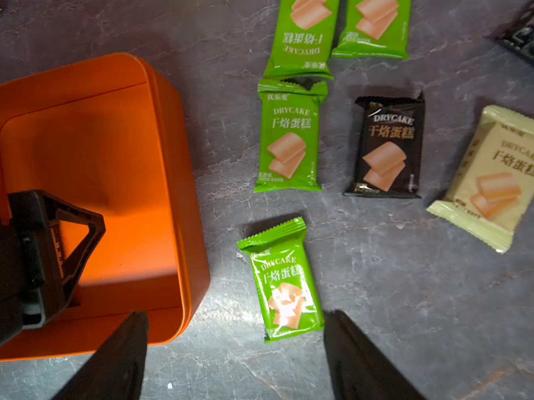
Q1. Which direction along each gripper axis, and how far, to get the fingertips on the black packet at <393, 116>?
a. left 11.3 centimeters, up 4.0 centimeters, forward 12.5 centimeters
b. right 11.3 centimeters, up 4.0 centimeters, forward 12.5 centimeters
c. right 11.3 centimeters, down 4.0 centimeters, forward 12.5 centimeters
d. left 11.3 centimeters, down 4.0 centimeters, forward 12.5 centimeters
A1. b

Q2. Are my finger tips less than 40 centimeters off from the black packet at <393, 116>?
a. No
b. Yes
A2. b

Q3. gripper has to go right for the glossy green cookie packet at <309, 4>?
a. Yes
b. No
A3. a

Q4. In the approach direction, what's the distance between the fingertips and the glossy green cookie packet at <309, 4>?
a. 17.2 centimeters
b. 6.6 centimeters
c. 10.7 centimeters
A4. a

